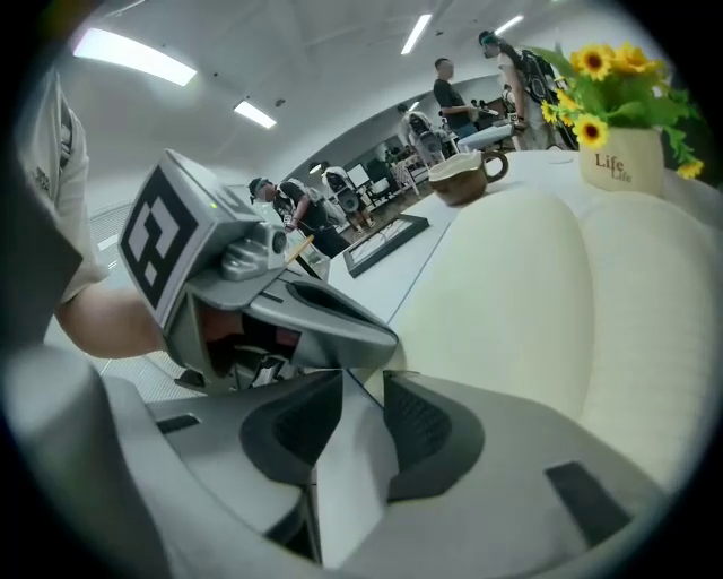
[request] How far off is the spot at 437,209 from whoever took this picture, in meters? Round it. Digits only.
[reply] 0.28
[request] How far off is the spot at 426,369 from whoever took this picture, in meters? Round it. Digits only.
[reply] 0.10
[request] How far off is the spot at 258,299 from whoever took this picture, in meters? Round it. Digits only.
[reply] 0.09
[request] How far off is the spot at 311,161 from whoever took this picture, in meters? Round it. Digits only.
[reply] 3.63
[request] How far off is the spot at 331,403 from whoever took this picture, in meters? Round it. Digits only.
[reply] 0.07
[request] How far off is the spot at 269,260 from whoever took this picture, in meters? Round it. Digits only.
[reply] 0.12
